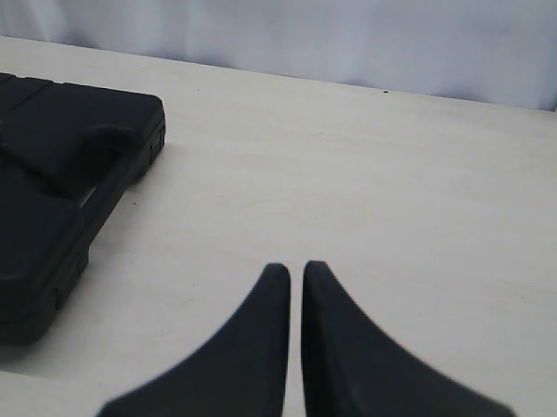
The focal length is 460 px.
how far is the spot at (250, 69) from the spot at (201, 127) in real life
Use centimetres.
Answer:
18.4 centimetres.
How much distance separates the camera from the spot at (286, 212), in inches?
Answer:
16.6 inches.
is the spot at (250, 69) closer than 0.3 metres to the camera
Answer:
No.
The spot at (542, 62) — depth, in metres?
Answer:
0.609 metres.
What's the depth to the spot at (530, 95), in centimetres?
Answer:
64.4 centimetres.
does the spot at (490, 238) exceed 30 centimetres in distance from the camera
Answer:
Yes.
